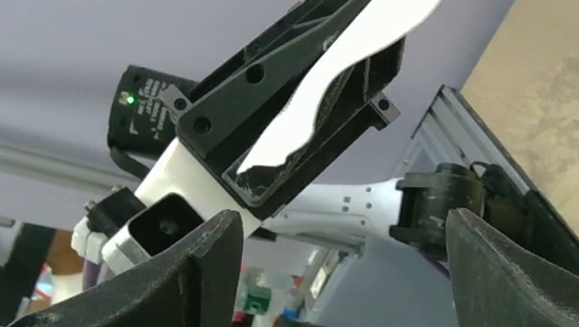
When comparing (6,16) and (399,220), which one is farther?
(6,16)

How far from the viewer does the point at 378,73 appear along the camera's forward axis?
259 millimetres

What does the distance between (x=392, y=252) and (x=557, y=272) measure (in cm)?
70.8

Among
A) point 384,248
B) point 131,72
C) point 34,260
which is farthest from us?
point 34,260

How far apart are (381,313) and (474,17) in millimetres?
444

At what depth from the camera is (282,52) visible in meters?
0.227

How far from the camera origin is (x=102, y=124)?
2.469ft

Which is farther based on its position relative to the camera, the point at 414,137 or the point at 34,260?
the point at 34,260

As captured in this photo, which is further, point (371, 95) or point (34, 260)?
point (34, 260)

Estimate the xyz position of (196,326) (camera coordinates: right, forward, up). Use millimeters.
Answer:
(-18, 107, -32)

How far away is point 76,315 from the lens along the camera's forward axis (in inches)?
3.10

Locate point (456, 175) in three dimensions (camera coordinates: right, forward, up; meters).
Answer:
(0.157, 0.481, -0.011)

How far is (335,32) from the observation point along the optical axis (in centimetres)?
21.1

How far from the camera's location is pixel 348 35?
0.178m

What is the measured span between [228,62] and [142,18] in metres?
0.451

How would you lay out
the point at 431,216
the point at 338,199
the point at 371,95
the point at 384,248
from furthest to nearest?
the point at 384,248 > the point at 338,199 > the point at 431,216 > the point at 371,95

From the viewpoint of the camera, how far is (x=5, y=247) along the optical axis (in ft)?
3.560

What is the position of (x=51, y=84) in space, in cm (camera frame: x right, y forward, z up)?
(-30.2, 71.5, 10.2)

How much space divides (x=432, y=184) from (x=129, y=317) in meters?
0.430

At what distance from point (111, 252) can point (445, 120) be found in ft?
1.975

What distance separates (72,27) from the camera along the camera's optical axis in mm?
676

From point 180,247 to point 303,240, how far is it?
2.442 ft

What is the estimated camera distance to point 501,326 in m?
0.093
